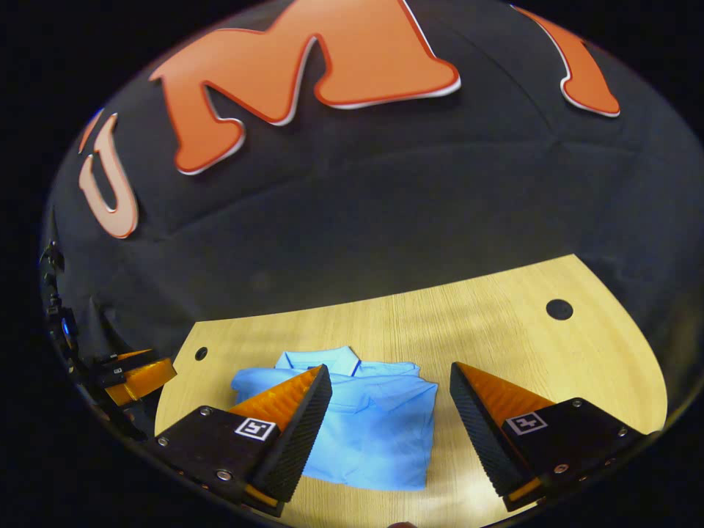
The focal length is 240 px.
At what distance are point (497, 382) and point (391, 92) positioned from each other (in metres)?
0.285

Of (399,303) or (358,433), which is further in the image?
(399,303)

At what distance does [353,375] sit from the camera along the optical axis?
0.331m

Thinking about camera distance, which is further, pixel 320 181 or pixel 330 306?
pixel 330 306

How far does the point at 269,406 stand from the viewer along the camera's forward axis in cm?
8.8

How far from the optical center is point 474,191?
265 millimetres

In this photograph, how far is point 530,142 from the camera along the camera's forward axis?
0.192 metres

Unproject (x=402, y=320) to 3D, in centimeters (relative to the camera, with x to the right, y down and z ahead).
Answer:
(8.9, 11.5, 40.3)

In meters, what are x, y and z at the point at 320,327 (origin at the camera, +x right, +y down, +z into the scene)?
(-0.066, 0.145, 0.460)

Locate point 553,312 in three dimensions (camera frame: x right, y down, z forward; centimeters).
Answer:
(33.2, 9.2, 27.6)

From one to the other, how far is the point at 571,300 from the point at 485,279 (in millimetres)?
184

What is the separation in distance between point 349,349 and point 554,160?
466 millimetres

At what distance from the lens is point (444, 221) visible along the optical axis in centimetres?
30.9

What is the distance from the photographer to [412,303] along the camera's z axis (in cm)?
42.7

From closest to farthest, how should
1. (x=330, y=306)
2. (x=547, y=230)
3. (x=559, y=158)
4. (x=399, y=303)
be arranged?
1. (x=559, y=158)
2. (x=547, y=230)
3. (x=399, y=303)
4. (x=330, y=306)

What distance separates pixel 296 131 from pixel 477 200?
251mm

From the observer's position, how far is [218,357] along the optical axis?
18.58 inches

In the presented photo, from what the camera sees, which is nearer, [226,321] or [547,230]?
[547,230]

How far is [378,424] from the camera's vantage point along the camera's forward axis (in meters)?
0.243

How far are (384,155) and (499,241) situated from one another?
0.249 metres

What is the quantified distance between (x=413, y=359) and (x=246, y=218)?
1.132ft

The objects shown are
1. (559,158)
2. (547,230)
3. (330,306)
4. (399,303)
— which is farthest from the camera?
(330,306)

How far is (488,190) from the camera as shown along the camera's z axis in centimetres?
26.1
